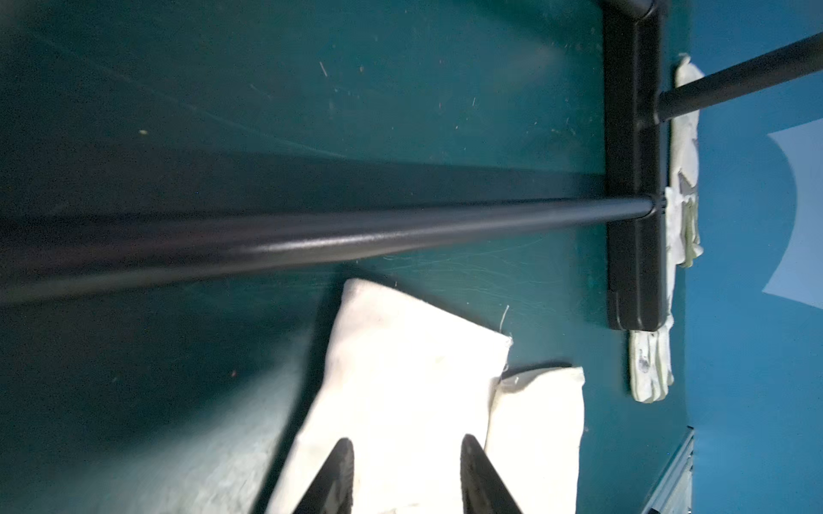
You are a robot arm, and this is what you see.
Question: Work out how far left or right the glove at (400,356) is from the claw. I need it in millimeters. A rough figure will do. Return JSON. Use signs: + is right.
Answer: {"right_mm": -3}

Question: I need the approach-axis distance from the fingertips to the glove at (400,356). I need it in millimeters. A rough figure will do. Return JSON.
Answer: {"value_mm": 56}

